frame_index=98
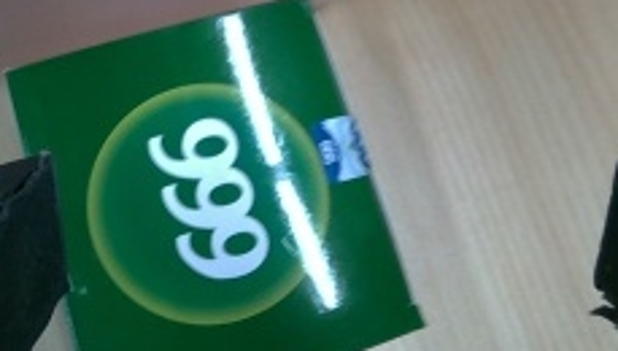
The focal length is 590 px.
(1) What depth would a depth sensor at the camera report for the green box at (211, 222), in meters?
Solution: 0.136 m
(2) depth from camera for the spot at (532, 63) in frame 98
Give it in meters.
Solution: 0.240 m
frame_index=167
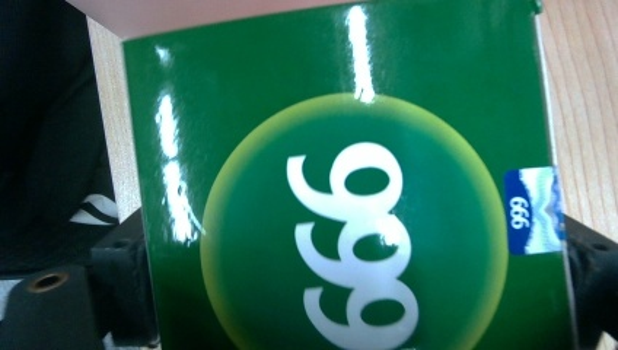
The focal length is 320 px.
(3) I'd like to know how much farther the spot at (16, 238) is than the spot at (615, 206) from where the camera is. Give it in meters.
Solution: 0.127 m
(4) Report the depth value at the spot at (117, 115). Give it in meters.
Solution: 0.131 m
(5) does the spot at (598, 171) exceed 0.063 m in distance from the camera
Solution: yes
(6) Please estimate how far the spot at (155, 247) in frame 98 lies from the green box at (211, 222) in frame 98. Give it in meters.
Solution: 0.014 m
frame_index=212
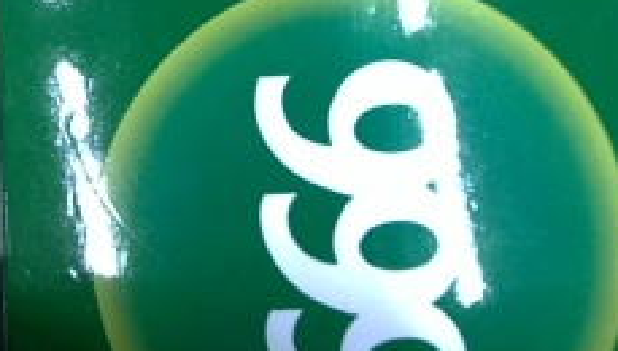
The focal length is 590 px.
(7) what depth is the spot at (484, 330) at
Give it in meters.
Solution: 0.066 m
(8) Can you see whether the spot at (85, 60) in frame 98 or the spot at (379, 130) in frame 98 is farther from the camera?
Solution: the spot at (379, 130) in frame 98
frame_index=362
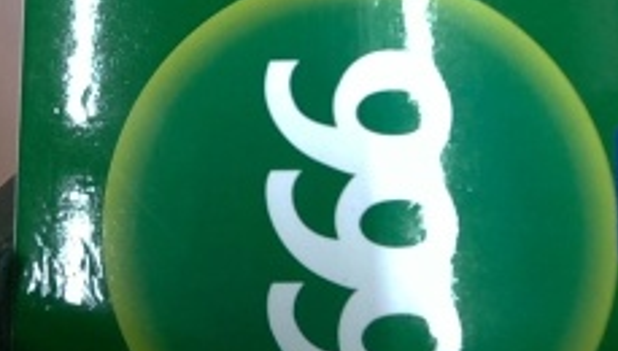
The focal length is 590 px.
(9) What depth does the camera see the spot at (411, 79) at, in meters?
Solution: 0.066 m
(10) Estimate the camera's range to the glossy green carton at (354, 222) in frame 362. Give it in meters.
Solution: 0.065 m
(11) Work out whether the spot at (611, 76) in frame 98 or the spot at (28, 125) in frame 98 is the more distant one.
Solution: the spot at (611, 76) in frame 98
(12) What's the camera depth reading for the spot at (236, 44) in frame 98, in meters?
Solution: 0.143 m
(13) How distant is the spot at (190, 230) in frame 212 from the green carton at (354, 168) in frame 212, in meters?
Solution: 0.019 m
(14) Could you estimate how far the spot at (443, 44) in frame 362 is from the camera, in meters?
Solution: 0.066 m
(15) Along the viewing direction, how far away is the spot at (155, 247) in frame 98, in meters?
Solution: 0.134 m
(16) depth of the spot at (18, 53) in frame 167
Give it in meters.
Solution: 0.153 m
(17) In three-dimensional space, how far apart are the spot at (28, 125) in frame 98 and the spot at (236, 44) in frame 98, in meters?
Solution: 0.053 m
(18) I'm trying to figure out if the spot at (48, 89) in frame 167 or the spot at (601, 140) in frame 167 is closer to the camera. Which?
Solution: the spot at (601, 140) in frame 167
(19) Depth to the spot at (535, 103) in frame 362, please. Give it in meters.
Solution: 0.066 m
